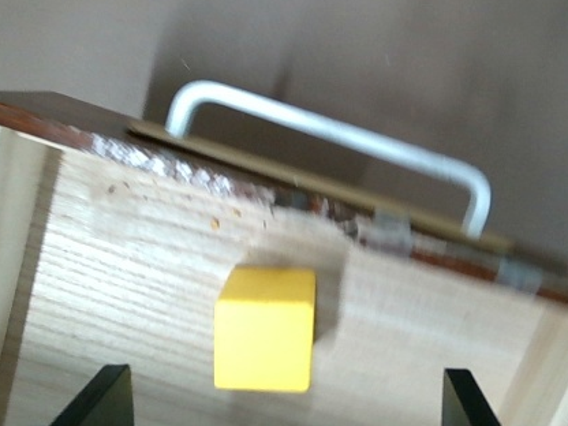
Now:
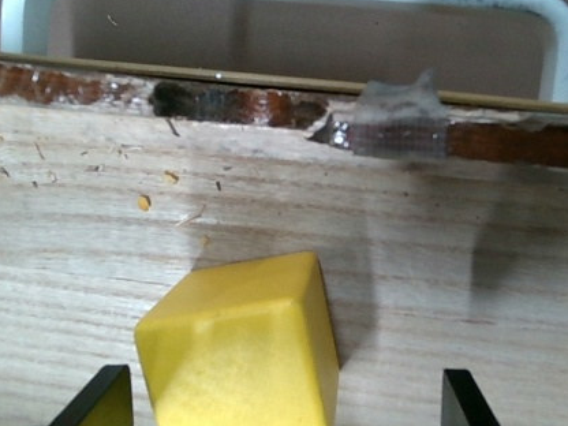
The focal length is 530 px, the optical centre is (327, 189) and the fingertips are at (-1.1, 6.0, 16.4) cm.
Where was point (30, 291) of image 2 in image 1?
[124, 263]
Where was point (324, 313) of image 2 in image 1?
[313, 313]
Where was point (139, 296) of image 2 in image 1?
[196, 280]
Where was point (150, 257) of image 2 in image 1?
[210, 257]
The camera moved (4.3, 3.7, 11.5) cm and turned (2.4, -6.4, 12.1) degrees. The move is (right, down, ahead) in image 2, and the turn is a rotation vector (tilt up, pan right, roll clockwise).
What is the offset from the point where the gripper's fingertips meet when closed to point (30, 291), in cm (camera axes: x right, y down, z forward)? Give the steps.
Match in image 1: (124, 263)
Lens distortion: small
Without the rotation = (124, 263) rotated by (-2.4, 6.4, -12.1) degrees = (209, 317)
Shift in x = 209 - 30 = 179 px
Pixels from centre = 209 - 327 = -118 px
Depth = (focal length · move right - pixels from centre · move ahead) / shift = (530 · 4.3 - (-118) · 11.5) / 179 = (2279 - (-1357)) / 179 = 3636 / 179 = 20.3 cm
Right of the camera ≈ -11.5 cm
Down from the camera ≈ 4.0 cm
Offset = (right, down, depth) - fingertips = (-11.5, 4.0, 20.3) - (-1.1, 6.0, 16.4) = (-10.4, -2.0, 3.9) cm
Is that point where the fingertips would close? no
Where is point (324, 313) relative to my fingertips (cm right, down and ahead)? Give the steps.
Match in image 1: (313, 313)
Lens distortion: small
Without the rotation = (313, 313) rotated by (-2.4, 6.4, -12.1) degrees = (401, 331)
Shift in x = 401 - 324 = 77 px
Pixels from centre = 401 - 327 = 74 px
Depth = (focal length · move right - pixels from centre · move ahead) / shift = (530 · 4.3 - 74 · 11.5) / 77 = (2279 - 851) / 77 = 1428 / 77 = 18.5 cm
Right of the camera = (x - centre x) · depth / focal length = (324 - 327) · 18.5 / 530 = -0.1 cm
Down from the camera = (y - centre y) · depth / focal length = (313 - 189) · 18.5 / 530 = 4.3 cm
Offset = (right, down, depth) - fingertips = (-0.1, 4.3, 18.5) - (-1.1, 6.0, 16.4) = (1.0, -1.7, 2.1) cm
Is that point where the fingertips would close? no
